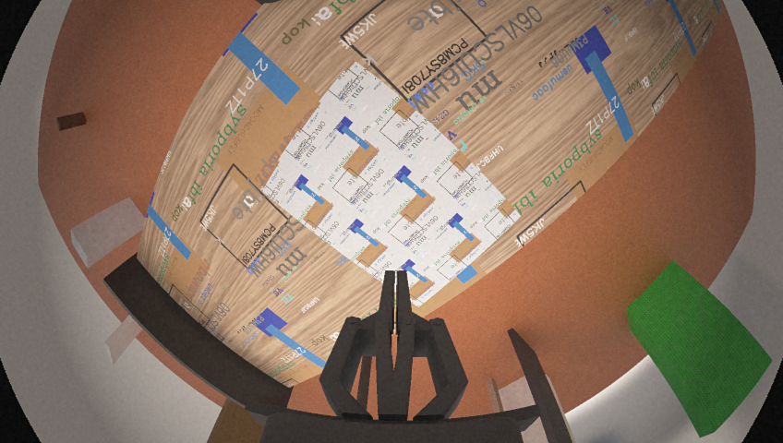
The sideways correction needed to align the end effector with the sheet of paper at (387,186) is 1.2 cm to the left.
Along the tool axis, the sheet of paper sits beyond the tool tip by 16.7 cm.
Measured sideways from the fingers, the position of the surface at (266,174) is 17.5 cm to the left.
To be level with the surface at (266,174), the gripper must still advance 16.7 cm.
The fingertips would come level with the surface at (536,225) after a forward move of 16.6 cm.
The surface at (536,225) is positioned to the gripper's right.
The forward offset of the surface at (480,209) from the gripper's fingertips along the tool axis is 16.6 cm.
